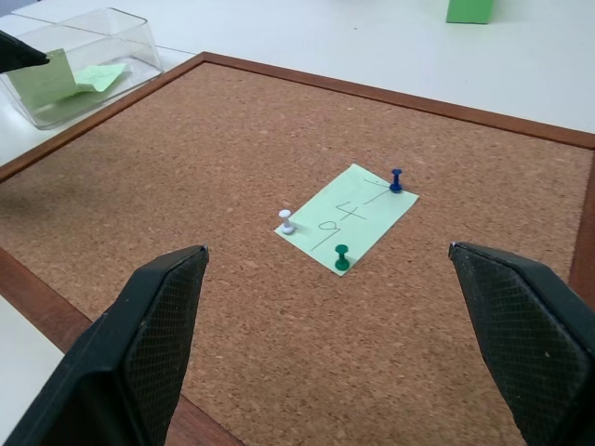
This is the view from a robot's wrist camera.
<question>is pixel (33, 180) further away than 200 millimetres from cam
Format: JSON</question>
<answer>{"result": true}</answer>
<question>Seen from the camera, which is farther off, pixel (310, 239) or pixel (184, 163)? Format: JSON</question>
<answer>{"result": "pixel (184, 163)"}</answer>
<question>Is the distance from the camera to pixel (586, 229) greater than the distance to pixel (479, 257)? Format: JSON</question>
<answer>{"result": true}</answer>
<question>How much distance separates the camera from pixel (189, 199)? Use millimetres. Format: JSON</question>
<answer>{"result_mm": 238}</answer>
